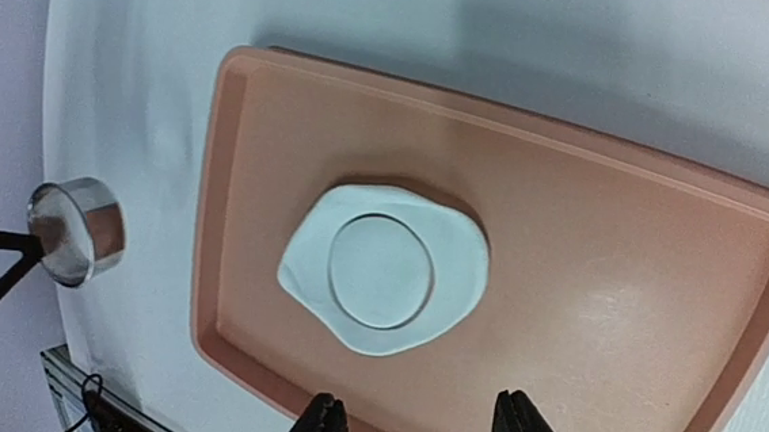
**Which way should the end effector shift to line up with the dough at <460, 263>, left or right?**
right

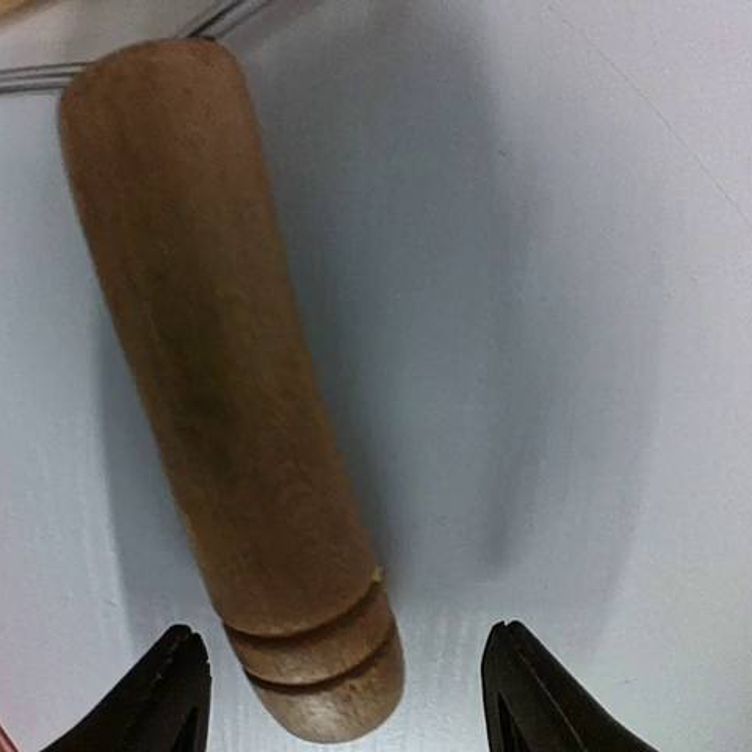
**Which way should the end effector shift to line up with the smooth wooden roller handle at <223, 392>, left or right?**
left

